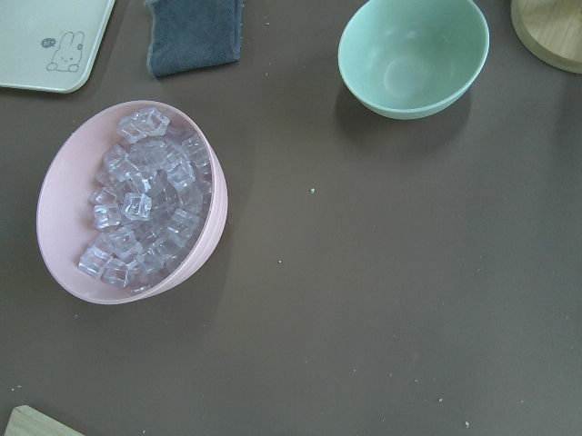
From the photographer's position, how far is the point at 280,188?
0.456 meters

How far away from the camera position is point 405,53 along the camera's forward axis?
1.419 ft

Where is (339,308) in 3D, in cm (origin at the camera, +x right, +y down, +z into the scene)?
(4.6, 8.9, 40.8)

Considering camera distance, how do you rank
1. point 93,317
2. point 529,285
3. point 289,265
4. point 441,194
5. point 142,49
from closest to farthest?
point 529,285
point 441,194
point 289,265
point 93,317
point 142,49

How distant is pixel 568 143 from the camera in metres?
0.382

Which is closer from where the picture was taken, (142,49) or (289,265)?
(289,265)

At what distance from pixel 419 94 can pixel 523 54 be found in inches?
4.24

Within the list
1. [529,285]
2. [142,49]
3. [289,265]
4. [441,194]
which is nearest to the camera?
[529,285]

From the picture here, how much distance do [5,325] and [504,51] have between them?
0.651m

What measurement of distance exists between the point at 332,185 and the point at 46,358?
0.389 meters

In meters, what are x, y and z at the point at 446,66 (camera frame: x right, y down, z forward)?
(0.152, -0.148, 0.414)

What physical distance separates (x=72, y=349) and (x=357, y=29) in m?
0.470

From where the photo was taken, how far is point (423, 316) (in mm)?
385

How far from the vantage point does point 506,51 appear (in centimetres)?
41.8

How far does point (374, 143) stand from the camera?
0.436 metres

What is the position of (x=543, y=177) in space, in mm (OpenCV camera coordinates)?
(229, -36, 382)

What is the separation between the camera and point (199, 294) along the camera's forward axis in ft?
1.492

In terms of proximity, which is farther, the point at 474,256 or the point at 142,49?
the point at 142,49

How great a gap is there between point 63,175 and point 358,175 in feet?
1.013

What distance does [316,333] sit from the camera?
40.9 cm

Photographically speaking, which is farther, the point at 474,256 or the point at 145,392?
the point at 145,392

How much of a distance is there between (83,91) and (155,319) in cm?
33.6

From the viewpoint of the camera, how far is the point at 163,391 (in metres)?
0.441
